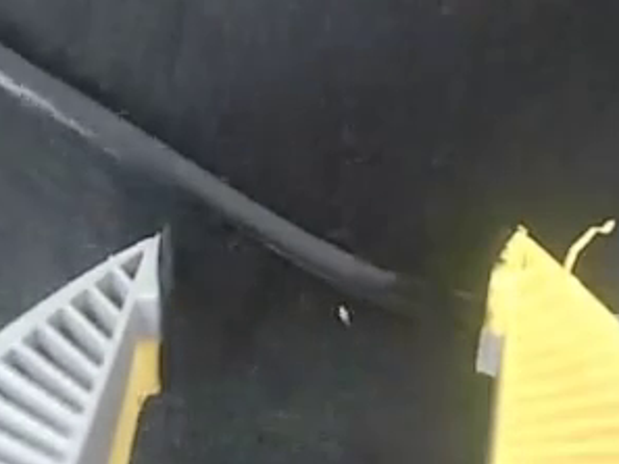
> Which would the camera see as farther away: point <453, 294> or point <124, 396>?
Point <453, 294>
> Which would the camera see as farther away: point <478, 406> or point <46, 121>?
Point <478, 406>
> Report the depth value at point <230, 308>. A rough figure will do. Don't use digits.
Thirteen centimetres
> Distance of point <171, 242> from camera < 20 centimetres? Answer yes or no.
Yes
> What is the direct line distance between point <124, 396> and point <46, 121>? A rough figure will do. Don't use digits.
Four centimetres
